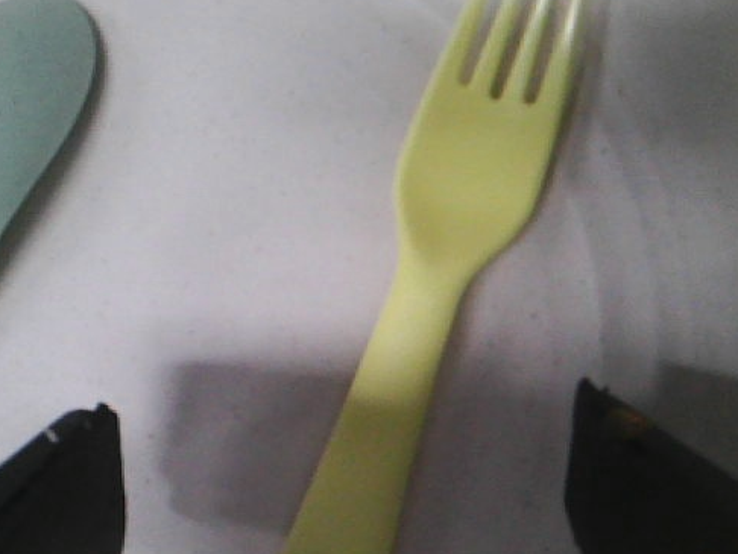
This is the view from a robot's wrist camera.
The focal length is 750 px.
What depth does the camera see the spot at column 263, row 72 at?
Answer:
5.8 inches.
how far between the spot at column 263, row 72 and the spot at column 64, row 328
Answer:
2.6 inches.
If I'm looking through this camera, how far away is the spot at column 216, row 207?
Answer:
5.8 inches.
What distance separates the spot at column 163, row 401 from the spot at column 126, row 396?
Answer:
0.3 inches.
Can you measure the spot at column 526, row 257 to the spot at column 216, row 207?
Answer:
2.4 inches.
